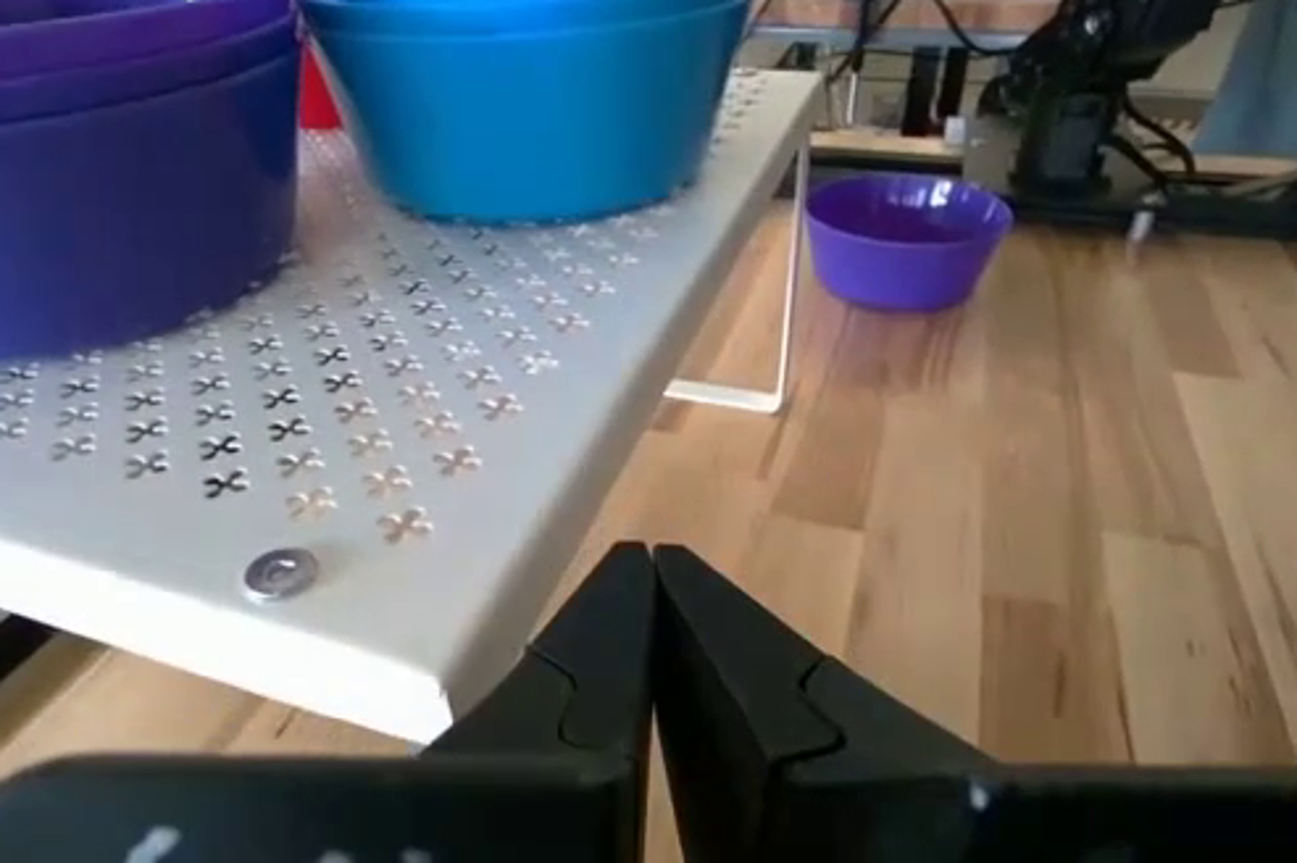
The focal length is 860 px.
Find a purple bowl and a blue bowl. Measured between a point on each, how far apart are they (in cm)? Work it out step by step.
Purple bowl: pixel (898, 272), depth ≈ 48.2 cm
Blue bowl: pixel (530, 127), depth ≈ 20.1 cm
Difference in the image plane ≈ 19.2 cm
Depth difference = 48.2 − 20.1 = 28.1 cm
Distance = √(difference in the image plane² + depth difference²) = √(19.2² + 28.1²) = 34.0 cm
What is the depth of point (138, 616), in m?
0.12
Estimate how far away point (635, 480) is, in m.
0.38
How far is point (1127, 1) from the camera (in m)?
0.51
